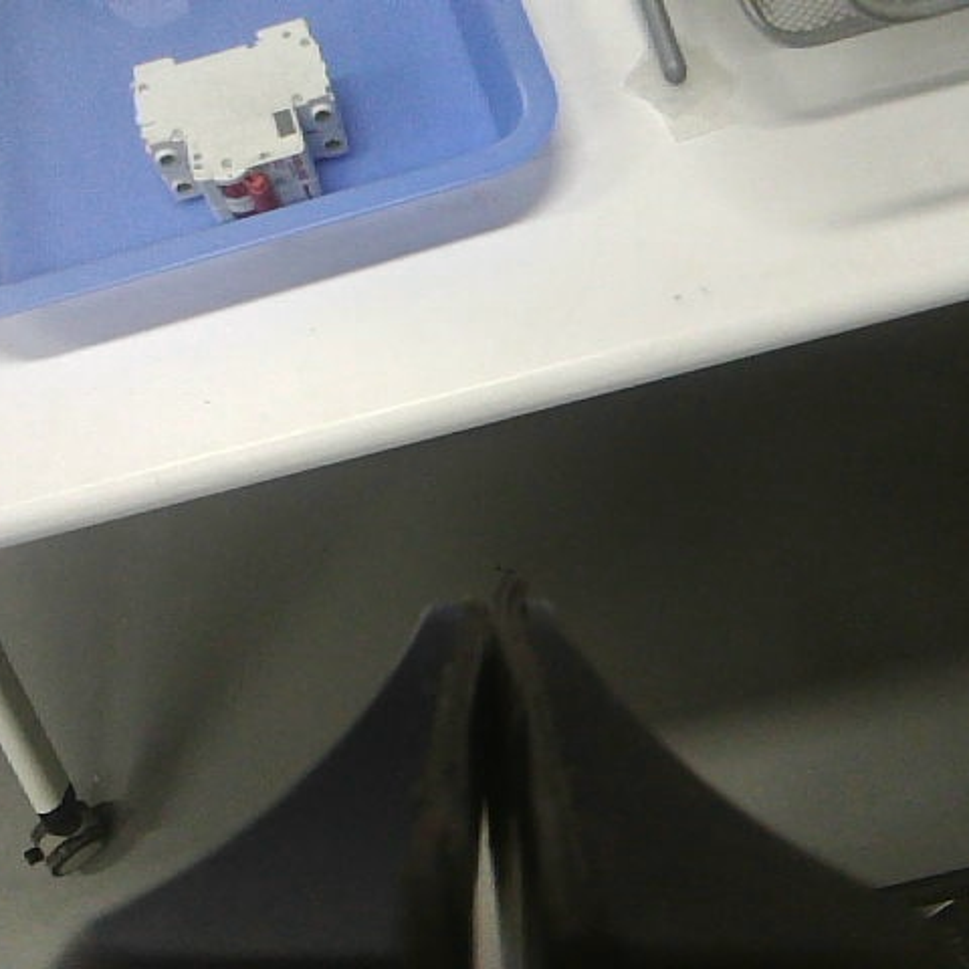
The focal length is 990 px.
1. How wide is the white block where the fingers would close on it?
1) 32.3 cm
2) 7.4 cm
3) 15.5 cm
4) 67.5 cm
2
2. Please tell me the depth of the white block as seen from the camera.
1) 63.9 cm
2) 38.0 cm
2
